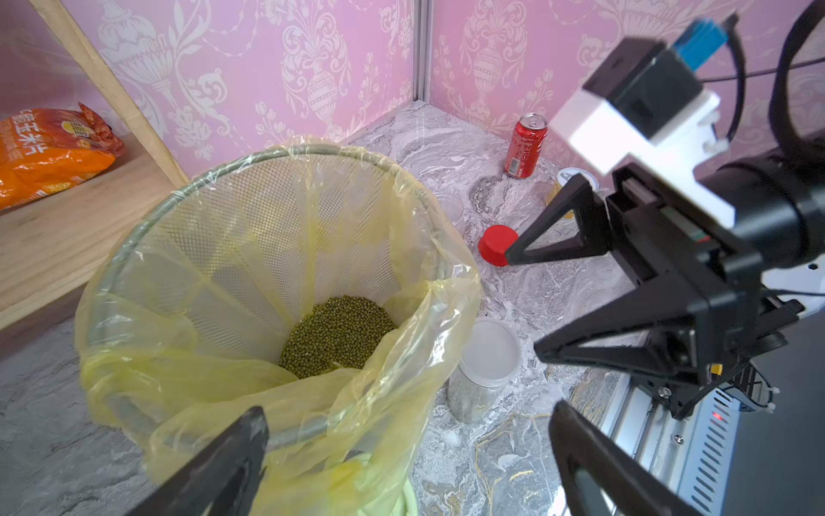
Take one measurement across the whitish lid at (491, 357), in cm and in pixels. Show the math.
True span ≈ 5.7 cm
Opposite edges: (480, 386), (505, 323)
Span in pixels = √((505 - 480)² + (386 - 323)²) = 68 px
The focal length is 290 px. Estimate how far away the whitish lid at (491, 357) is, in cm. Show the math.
Depth = focal length · true span / span in pixels = 290 · 5.7 / 68 = 24.3 cm
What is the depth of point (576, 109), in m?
0.140
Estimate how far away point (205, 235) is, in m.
0.261
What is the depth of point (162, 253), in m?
0.222
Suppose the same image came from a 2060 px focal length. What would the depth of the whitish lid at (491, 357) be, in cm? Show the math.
Depth = focal length · true span / span in pixels = 2060 · 5.7 / 68 = 172.7 cm
